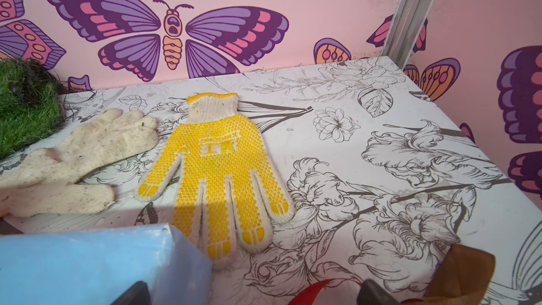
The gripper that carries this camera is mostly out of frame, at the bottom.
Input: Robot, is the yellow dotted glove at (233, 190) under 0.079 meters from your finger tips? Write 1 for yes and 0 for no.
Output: 0
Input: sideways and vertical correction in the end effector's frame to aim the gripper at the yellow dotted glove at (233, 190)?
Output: left: 0.021 meters, then down: 0.026 meters
